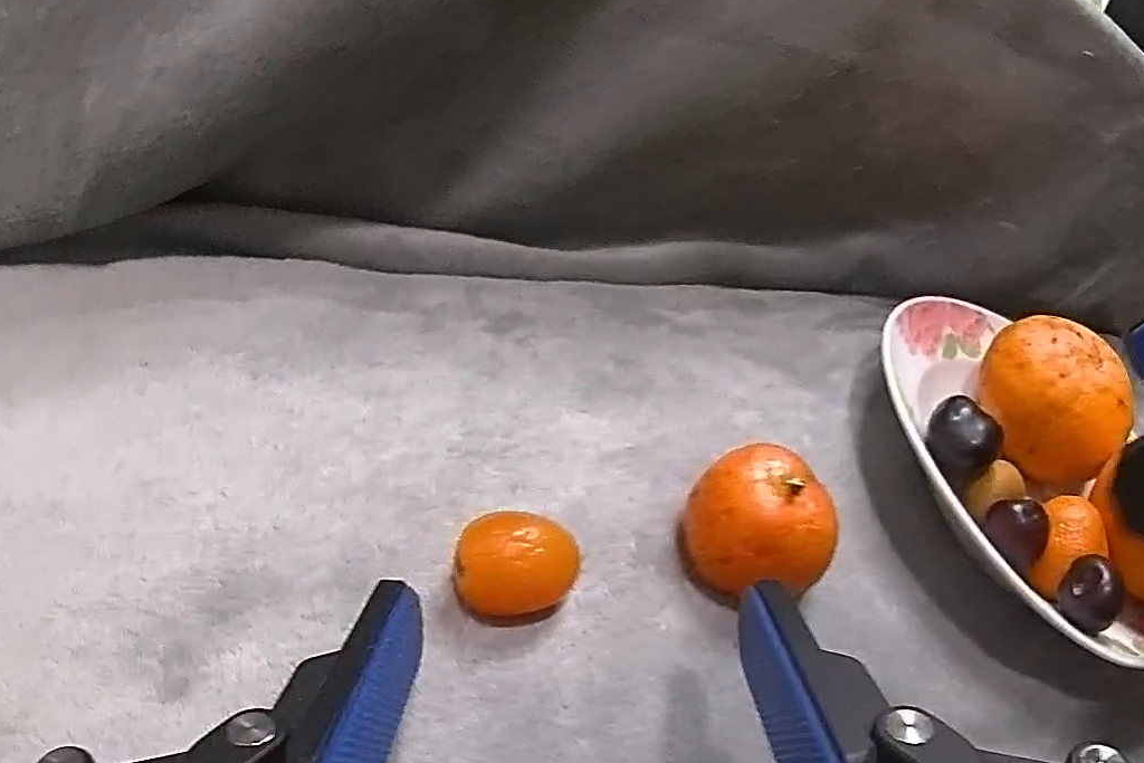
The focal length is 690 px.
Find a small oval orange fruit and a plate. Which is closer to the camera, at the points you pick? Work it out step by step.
Small oval orange fruit: at (516, 563), depth ~ 14.4 cm
Plate: at (932, 342), depth ~ 25.9 cm
Compare the depths: 14.4 < 25.9
Closer to the camera: small oval orange fruit
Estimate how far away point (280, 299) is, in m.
0.20
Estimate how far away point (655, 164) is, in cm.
24.1
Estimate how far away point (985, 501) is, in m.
0.20
